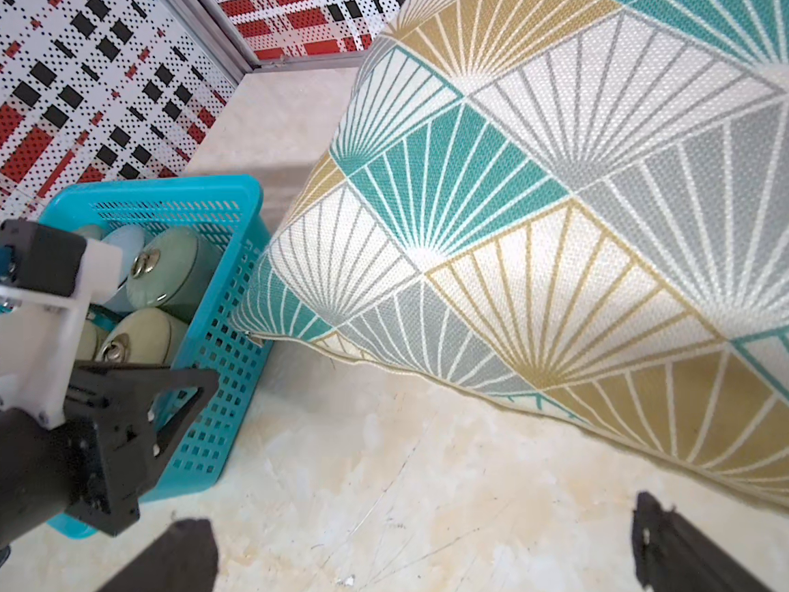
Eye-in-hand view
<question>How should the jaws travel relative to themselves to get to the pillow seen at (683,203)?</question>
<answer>Approximately 9.1 cm to the right, 4.3 cm up and 9.5 cm forward.</answer>
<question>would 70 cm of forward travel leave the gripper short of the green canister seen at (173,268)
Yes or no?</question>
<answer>No</answer>
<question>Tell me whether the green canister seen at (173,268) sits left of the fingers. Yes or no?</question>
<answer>Yes</answer>
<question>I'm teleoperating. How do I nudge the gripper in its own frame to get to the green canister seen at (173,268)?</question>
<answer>The fingertips will meet the green canister seen at (173,268) after a gripper-frame move of 21.4 cm to the left, 7.0 cm down and 29.6 cm forward.</answer>
